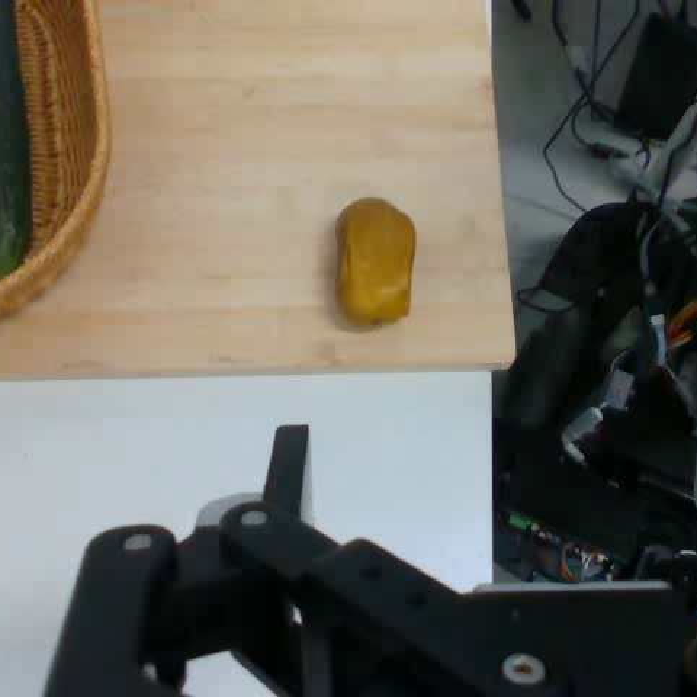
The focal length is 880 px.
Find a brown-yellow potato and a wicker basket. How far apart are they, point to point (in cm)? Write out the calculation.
Brown-yellow potato: at (375, 265), depth ≈ 59.2 cm
Wicker basket: at (70, 176), depth ≈ 64.6 cm
Gap across the image ≈ 23.2 cm
Depth gap = 64.6 − 59.2 = 5.4 cm
Total distance = √(gap across the image² + depth gap²) = √(23.2² + 5.4²) = 23.8 cm
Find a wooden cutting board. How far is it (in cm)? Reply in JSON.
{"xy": [256, 144], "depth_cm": 66.9}
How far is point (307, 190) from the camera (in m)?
0.66
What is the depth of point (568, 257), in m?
1.16
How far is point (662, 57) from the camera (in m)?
1.43
